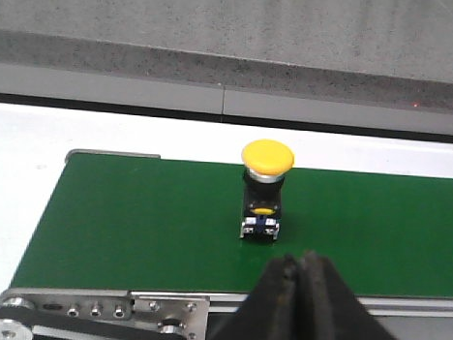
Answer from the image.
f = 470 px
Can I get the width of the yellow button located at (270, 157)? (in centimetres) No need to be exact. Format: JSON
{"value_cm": 4}
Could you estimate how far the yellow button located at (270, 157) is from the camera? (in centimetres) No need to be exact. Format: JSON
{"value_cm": 35}
